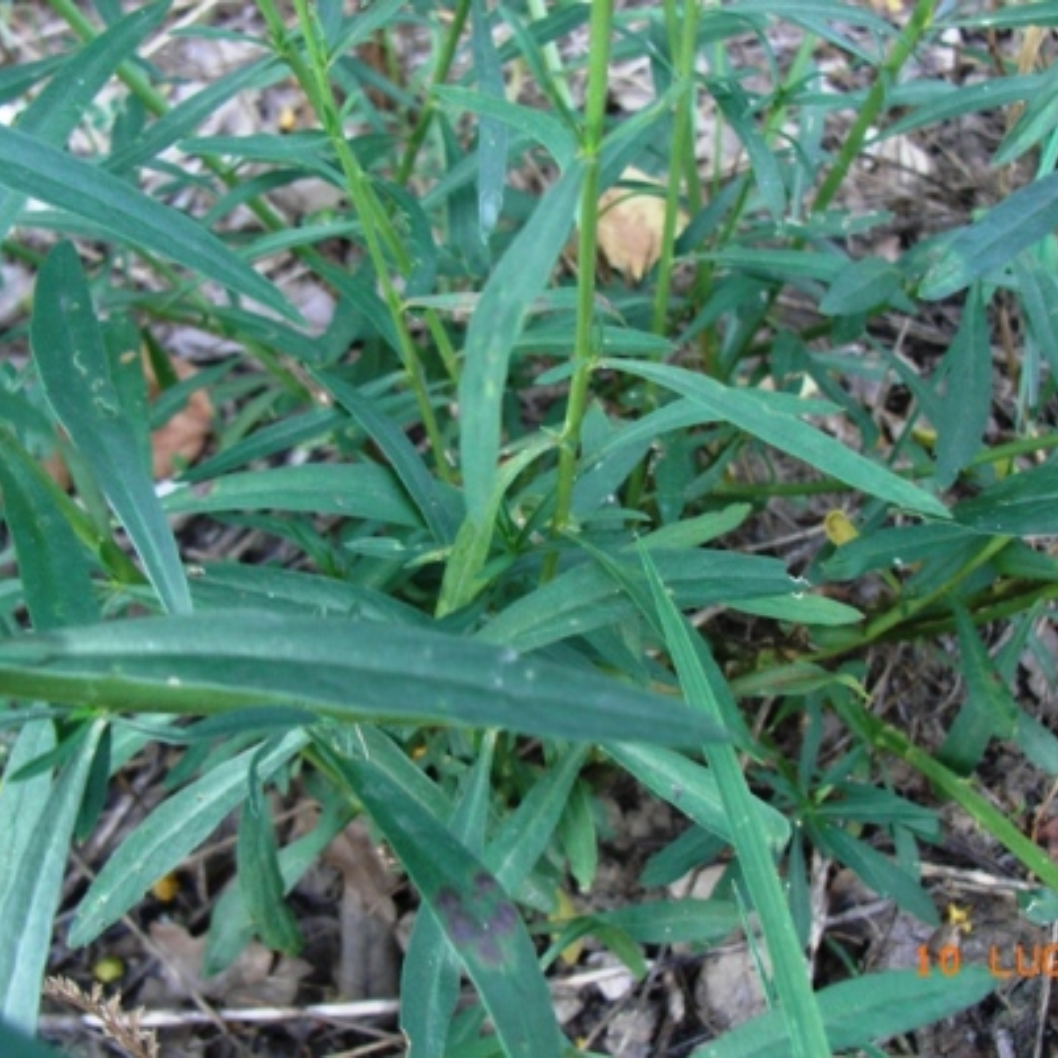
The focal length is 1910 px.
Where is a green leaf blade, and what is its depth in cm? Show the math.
Location: (101, 417)
Endpoints: (43, 264), (177, 611)
Size in pixels = sqrt((177 - 43)^2 + (611 - 264)^2) = 372 px
True size ≈ 5.3 cm
Distance = focal length * true size / size in pixels = 1910 * 5.3 / 372 = 27.2 cm
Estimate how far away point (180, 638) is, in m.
0.232
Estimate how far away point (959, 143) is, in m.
0.504
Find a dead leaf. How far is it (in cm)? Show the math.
Location: (635, 225)
Endpoints: (630, 277), (640, 172)
Size in pixels = sqrt((640 - 630)^2 + (277 - 172)^2) = 105 px
True size ≈ 2.7 cm
Distance = focal length * true size / size in pixels = 1910 * 2.7 / 105 = 49.1 cm
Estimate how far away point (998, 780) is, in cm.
39.9
